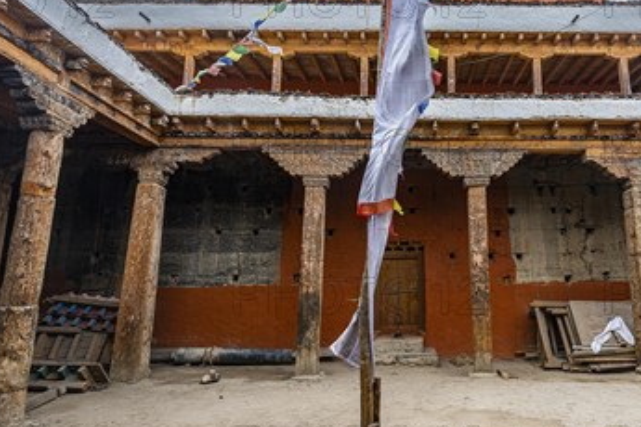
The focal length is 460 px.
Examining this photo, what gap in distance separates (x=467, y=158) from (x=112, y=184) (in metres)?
8.74

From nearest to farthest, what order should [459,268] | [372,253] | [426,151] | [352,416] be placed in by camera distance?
[372,253] → [352,416] → [426,151] → [459,268]

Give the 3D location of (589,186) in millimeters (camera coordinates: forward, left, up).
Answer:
(10653, -6949, 692)

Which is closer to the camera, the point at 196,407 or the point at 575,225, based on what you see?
the point at 196,407

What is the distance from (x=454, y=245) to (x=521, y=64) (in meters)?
5.00

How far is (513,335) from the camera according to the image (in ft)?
33.8

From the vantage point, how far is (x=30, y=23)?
6458mm

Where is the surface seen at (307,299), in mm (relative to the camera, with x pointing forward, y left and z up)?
(8978, 151, -1623)

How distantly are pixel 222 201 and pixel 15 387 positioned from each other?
6.21 meters

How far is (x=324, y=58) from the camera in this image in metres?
11.5

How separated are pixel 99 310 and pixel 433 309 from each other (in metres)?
6.88

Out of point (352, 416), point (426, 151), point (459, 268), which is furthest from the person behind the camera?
point (459, 268)

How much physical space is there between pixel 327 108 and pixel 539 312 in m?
6.57

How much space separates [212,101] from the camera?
31.8ft

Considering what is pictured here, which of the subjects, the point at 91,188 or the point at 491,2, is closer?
the point at 491,2

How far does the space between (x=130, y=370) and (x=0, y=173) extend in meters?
4.71

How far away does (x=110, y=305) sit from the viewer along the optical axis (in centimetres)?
977

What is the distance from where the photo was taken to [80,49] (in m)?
7.01

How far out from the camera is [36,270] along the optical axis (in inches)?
271

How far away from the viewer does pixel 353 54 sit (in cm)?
1082

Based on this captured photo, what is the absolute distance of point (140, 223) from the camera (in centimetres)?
966

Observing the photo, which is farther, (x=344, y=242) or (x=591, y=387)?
(x=344, y=242)

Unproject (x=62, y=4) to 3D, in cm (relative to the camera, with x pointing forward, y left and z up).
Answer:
(670, 324, 274)
